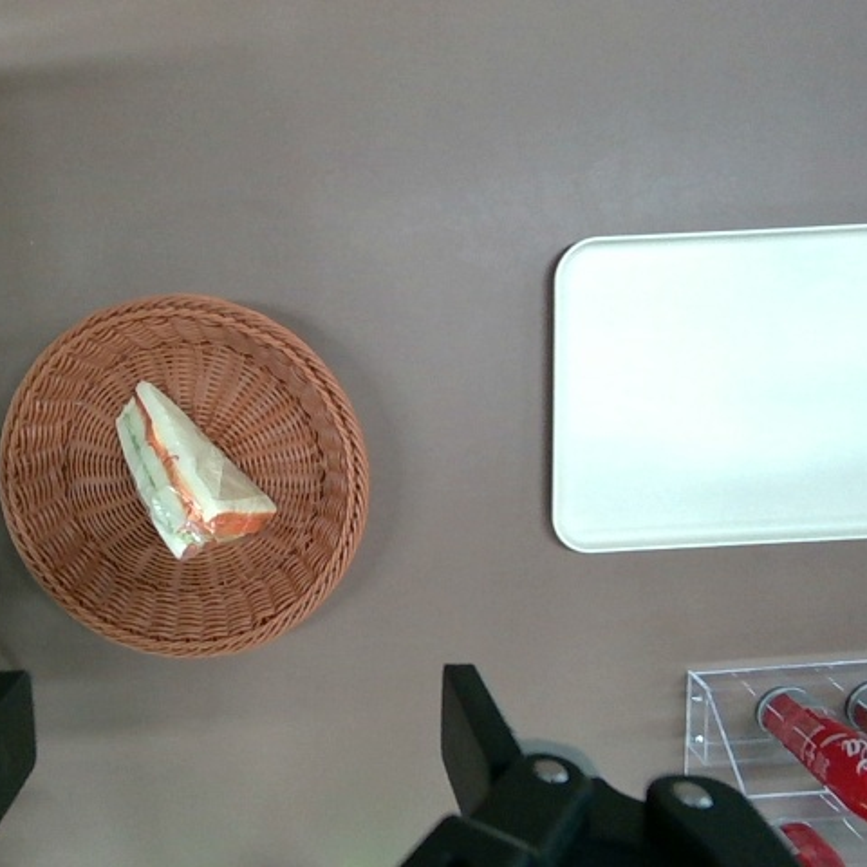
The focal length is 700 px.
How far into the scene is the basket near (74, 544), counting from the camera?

About 592 millimeters.

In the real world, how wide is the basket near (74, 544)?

About 291 millimeters.

